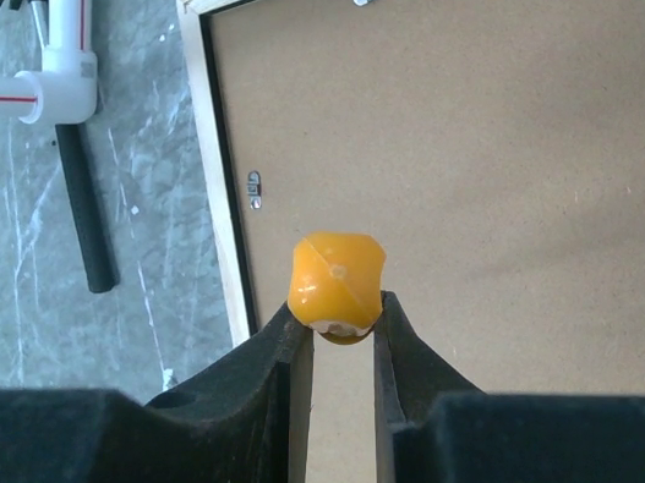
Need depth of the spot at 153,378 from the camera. 419 mm or so.
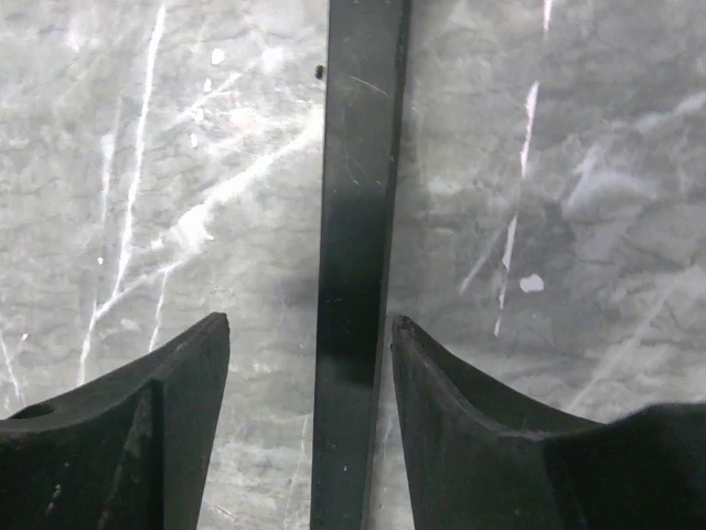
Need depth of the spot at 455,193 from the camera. 155 mm or so.
